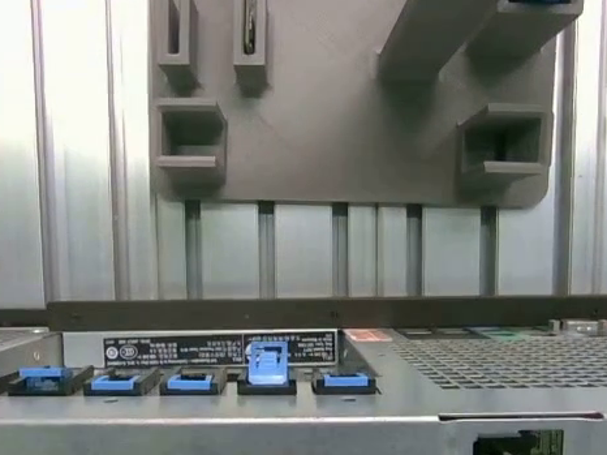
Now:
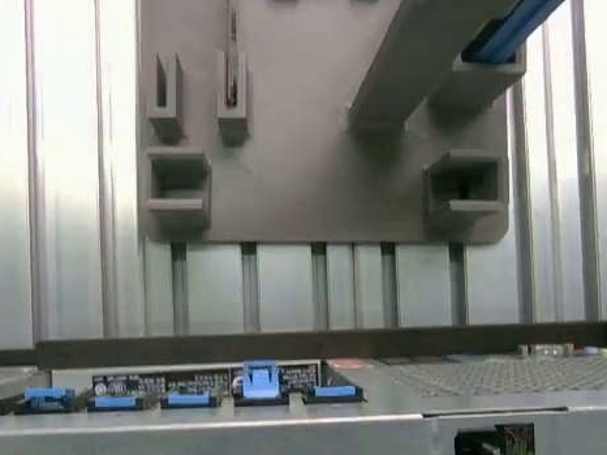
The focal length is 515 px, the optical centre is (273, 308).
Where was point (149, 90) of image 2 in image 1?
[160, 34]
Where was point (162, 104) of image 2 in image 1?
[174, 50]
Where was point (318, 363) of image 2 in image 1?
[335, 331]
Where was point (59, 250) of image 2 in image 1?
[69, 207]
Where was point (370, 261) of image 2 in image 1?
[395, 223]
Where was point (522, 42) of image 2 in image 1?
out of view
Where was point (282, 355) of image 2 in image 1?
[297, 322]
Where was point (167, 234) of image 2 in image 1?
[180, 192]
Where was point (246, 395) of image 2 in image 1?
[252, 381]
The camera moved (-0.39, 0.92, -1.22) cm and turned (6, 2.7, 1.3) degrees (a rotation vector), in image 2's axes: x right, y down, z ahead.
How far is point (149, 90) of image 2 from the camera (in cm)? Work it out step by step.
In image 1: (160, 34)
Lens distortion: small
With the camera's turn undone = (160, 34) rotated by (-6, -2.7, -1.3) degrees = (135, 100)
Shift in x = 135 - 149 = -14 px
Pixels from centre = 135 - 273 = -138 px
Depth = (focal length × move right - pixels from centre × move ahead) / shift = (515 × (-0.39) - (-138) × (-1.22)) / (-14) = (-200.85 - 168.36) / (-14) = -369.21 / (-14) = 26.4 cm
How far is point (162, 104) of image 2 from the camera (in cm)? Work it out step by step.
In image 1: (174, 50)
Lens distortion: small
With the camera's turn undone = (174, 50) rotated by (-6, -2.7, -1.3) degrees = (149, 115)
Shift in x = 149 - 162 = -13 px
Pixels from centre = 149 - 273 = -124 px
Depth = (focal length × move right - pixels from centre × move ahead) / shift = (515 × (-0.39) - (-124) × (-1.22)) / (-13) = (-200.85 - 151.28) / (-13) = -352.13 / (-13) = 27.1 cm
